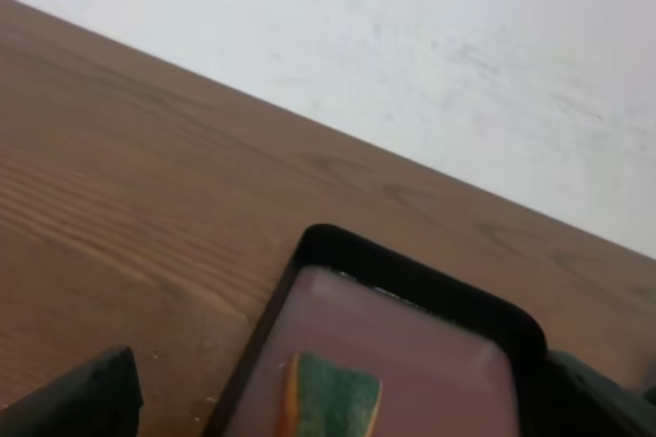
### Camera distance of the sponge (mm)?
251 mm

### How far do you have to raise or lower the gripper, in its own frame, to point straight at the sponge (mm)?
down by 132 mm

